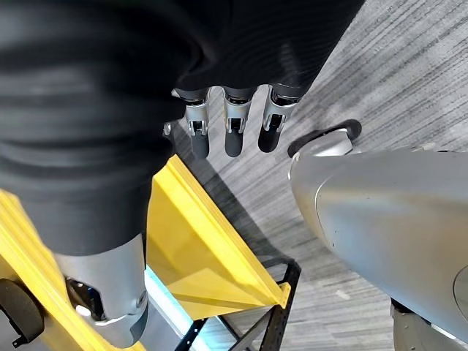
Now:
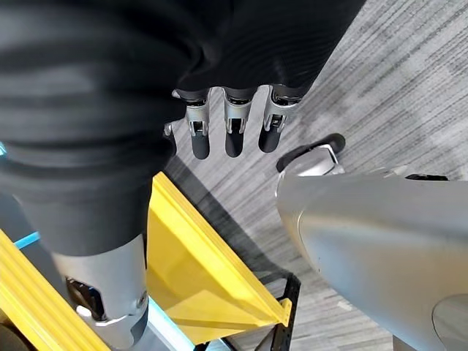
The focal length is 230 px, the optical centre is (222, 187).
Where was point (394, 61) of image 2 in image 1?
[421, 46]
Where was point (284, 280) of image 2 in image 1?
[285, 265]
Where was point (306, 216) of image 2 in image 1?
[325, 189]
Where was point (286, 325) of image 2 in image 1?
[283, 307]
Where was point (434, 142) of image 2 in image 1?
[454, 135]
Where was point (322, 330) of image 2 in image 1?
[318, 316]
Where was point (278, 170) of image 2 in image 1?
[290, 155]
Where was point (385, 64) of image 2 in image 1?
[411, 48]
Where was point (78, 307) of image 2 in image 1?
on the gripper
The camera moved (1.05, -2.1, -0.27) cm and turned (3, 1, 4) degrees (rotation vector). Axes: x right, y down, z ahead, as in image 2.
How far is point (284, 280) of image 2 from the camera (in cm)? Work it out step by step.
Match in image 1: (285, 265)
Lens distortion: small
Without the rotation = (285, 265) rotated by (-3, -1, -4) degrees = (288, 274)
Shift in y = 274 - 280 = -6 px, too small to triangulate
Depth ≈ 79.5 cm
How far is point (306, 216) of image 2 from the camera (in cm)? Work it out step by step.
Match in image 1: (325, 189)
Lens distortion: small
Without the rotation = (325, 189) rotated by (-3, -1, -4) degrees = (321, 194)
Shift in y = 194 - 216 = -22 px
Pixels from centre = 194 - 187 = 7 px
Depth = (focal length · move down - pixels from centre · move ahead) / shift = (230 · (-2.1) - 7 · (-0.27)) / (-22) = (-483 - (-1.89)) / (-22) = -481.11 / (-22) = 21.9 cm
